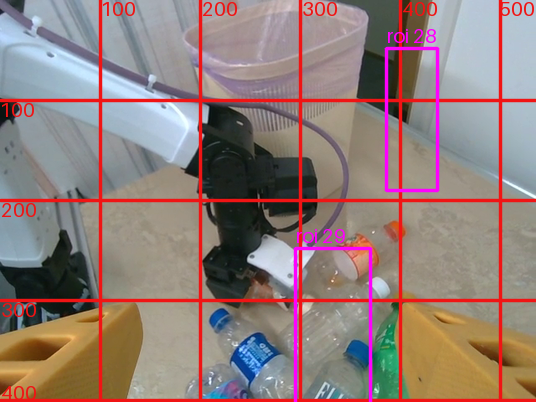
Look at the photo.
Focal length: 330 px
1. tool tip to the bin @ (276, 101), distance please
About 15.2 inches.
